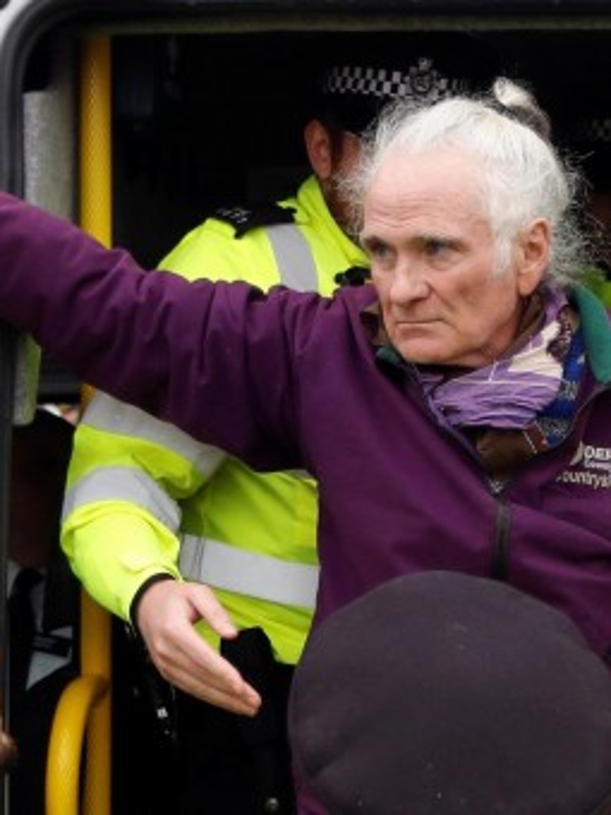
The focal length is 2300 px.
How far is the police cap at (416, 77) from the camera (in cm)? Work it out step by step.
Edges: (313, 117), (491, 51)
Physical size ≈ 29.1 cm
Size in pixels = √((491 - 313)² + (117 - 51)²) = 190 px
Depth = focal length × physical size / size in pixels = 2300 × 29.1 / 190 = 352.3 cm
